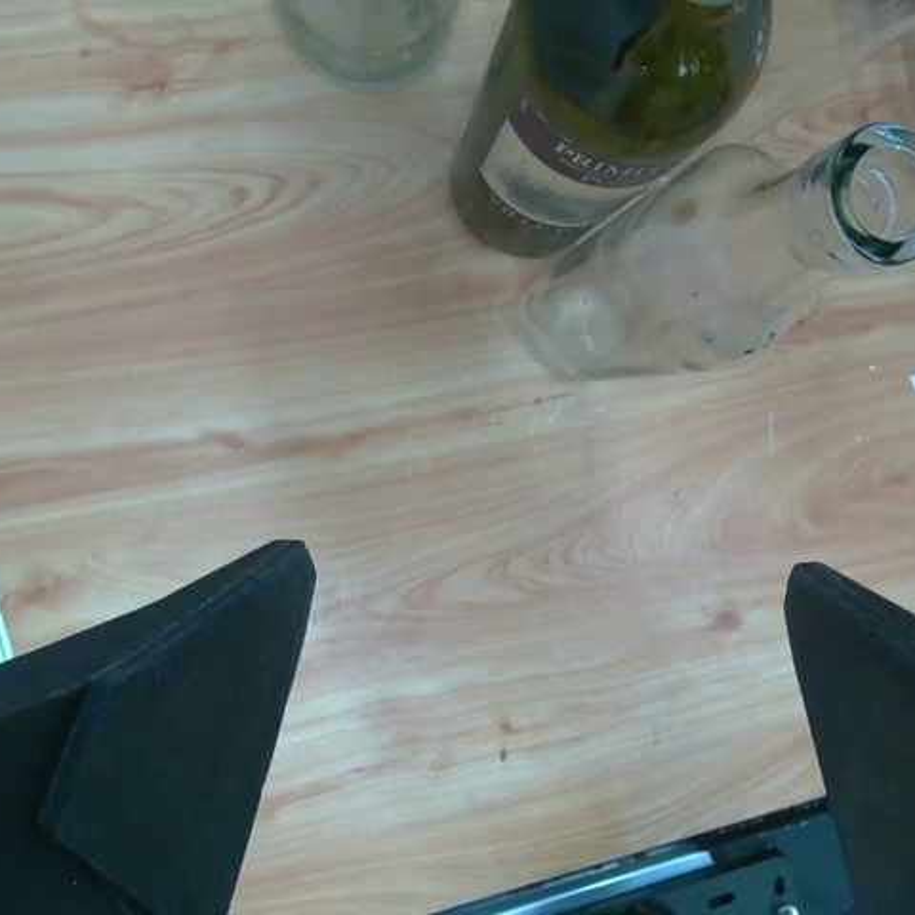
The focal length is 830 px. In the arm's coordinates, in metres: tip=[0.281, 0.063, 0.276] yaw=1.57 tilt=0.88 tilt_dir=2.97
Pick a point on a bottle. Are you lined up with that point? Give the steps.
Bottle: at (620, 77)
Going straight down, the gripper lands at: (439, 493)
Error right in the picture ≈ 0.031 m
Error up in the picture ≈ 0.121 m
Picture right, in the arm's axes = (cos(yaw), sin(yaw)) = (cos(1.57), sin(1.57)) = (0.001, 1.000)
Picture up, in the arm's axes = (-sin(yaw), cos(yaw)) = (-1.000, 0.001)
Move = error right * picture right + error up * picture up = 0.031 * (0.001, 1.000) + 0.121 * (-1.000, 0.001) = (-0.121, 0.031) m
Target = tip + move = (0.281, 0.063) + (-0.121, 0.031) = (0.160, 0.094) m
Length of the move = sqrt((-0.121)^2 + 0.031^2) = 0.125 m
Lined up (within 0.02 m)? 0.125 >= 0.02, so no
